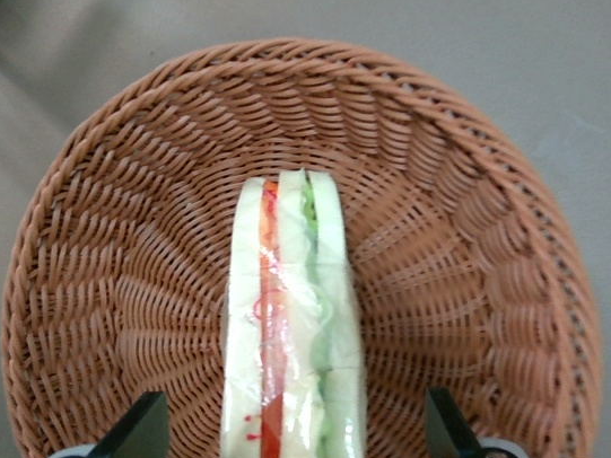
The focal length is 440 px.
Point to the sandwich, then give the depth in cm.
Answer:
(293,342), 15.5 cm

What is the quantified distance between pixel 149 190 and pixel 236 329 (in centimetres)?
13.7

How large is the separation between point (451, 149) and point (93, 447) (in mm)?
173

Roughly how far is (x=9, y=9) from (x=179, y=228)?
20.7cm

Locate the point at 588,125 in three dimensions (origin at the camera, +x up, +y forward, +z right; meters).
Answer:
(0.055, 0.225, 0.150)

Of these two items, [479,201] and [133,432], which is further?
[479,201]

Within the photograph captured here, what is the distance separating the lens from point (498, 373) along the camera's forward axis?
21.1 cm

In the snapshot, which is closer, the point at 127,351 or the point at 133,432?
the point at 133,432

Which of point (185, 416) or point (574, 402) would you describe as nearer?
point (574, 402)

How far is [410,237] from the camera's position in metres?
0.231

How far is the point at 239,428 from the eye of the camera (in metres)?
0.141

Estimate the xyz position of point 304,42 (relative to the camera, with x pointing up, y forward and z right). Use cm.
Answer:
(8.6, 20.4, 0.0)

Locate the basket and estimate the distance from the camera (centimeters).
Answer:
[110, 273], 27.4 centimeters

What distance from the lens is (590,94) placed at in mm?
225

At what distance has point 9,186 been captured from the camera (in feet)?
1.028

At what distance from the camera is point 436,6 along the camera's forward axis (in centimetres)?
24.6

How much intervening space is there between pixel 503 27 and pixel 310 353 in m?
0.206

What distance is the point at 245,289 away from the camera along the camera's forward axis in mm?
171

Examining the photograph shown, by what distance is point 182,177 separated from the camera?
0.268 meters
